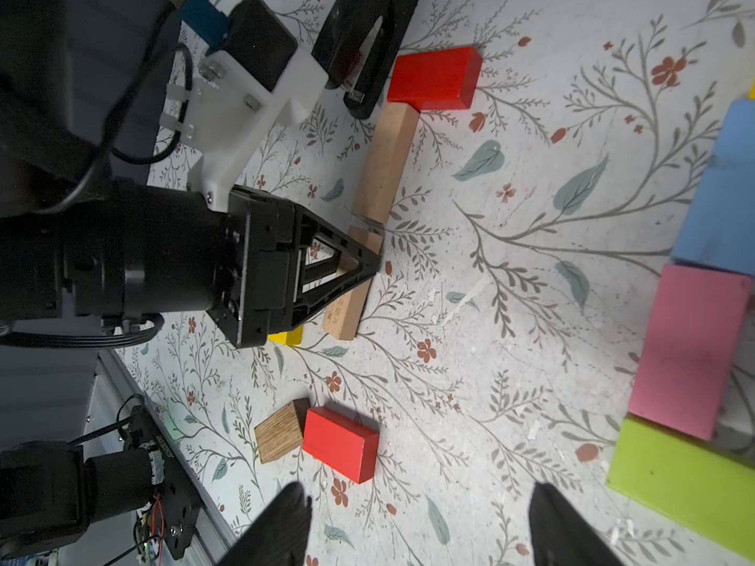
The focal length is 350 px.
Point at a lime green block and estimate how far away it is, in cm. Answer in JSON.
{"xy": [744, 507], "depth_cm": 12.8}
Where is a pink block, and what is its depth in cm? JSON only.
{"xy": [698, 309], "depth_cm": 14.0}
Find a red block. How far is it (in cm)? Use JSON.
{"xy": [435, 79], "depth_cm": 22.3}
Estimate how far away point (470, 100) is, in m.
0.22
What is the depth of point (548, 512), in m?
0.08
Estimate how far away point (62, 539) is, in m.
0.32
